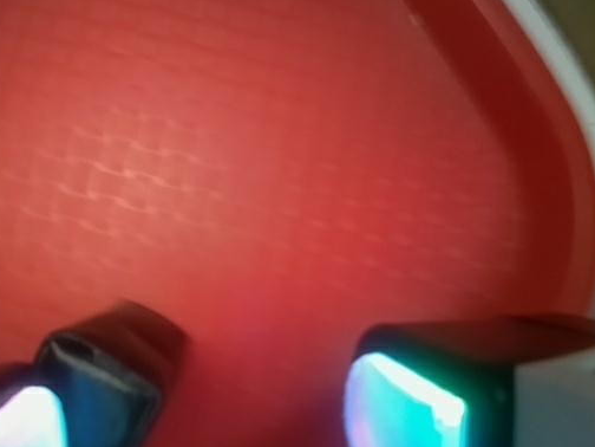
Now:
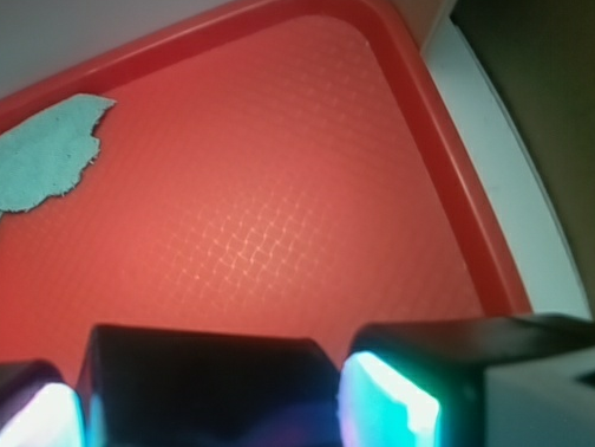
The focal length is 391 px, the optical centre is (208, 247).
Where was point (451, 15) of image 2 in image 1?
out of view
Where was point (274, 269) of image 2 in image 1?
[94, 95]
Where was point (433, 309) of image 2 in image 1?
[399, 105]
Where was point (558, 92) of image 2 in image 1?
out of view
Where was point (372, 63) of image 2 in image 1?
out of view
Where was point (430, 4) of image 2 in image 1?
out of view
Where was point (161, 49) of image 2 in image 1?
out of view
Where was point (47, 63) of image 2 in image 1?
out of view
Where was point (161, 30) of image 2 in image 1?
out of view
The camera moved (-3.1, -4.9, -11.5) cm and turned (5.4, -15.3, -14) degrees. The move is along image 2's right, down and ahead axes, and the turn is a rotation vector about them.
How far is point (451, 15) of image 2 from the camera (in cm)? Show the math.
Same point in image 1: out of view, so can't triangulate
Depth ~ 24.4 cm
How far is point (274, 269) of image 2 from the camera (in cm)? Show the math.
Same point in image 1: (94, 95)
Lens distortion: small
Corrected for the turn = (94, 95) rotated by (-5.4, 15.3, 14) degrees = (235, 130)
Disparity in y = 130 - 269 = -139 px
Pixels from centre = 130 - 247 = -117 px
Depth = (focal length * move down - pixels from centre * move ahead) / disparity = (391 * (-4.9) - (-117) * (-11.5)) / (-139) = (-1915.9 - 1345.5) / (-139) = -3261.4 / (-139) = 23.5 cm
